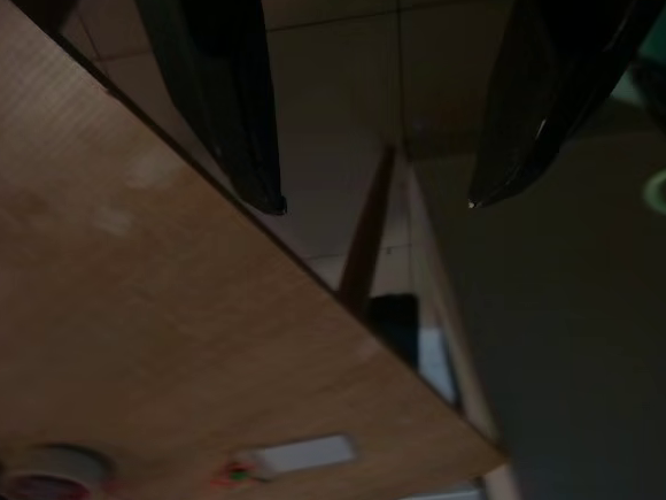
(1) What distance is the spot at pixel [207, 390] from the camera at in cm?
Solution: 36.7 cm.
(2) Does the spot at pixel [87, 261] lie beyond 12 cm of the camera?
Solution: Yes.
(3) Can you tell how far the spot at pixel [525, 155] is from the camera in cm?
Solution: 8.5 cm.
